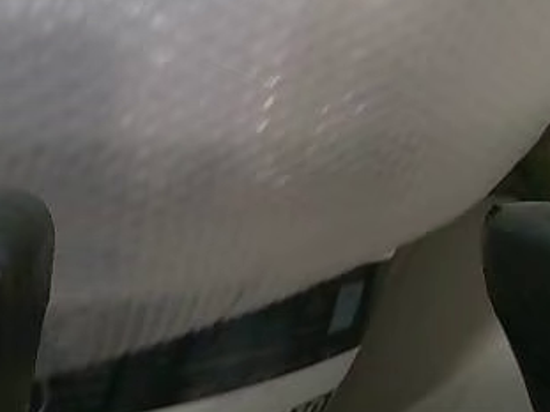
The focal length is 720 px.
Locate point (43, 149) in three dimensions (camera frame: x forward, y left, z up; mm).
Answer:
(234, 79, 19)

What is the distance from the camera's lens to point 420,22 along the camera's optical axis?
0.276 meters

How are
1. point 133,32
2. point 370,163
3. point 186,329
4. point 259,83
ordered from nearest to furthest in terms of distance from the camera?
point 133,32, point 259,83, point 370,163, point 186,329

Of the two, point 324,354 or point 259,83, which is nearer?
point 259,83

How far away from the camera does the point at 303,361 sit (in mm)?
508

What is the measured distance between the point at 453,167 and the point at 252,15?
18.6 centimetres

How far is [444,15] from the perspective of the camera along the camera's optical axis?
0.282m

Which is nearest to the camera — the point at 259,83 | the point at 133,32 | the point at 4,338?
the point at 4,338

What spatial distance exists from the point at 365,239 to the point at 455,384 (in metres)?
0.205

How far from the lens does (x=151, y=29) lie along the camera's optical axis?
0.217m

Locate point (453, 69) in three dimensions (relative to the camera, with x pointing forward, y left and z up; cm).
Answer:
(31.2, -7.6, 5.9)

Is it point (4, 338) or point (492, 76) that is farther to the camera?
point (492, 76)

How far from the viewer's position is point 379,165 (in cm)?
33.3

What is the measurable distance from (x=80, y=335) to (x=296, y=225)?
0.377 ft

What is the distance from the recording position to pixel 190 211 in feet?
0.947

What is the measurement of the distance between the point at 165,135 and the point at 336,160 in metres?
0.088

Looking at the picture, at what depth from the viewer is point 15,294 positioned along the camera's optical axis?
0.255 ft

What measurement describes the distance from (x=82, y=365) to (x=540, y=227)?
0.320 meters

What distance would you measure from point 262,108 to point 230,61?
0.090 feet

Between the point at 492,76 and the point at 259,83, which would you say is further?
the point at 492,76

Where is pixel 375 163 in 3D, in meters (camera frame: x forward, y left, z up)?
(0.331, -0.045, 0.019)

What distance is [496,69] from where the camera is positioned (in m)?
0.331

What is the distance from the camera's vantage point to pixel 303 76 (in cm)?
26.0
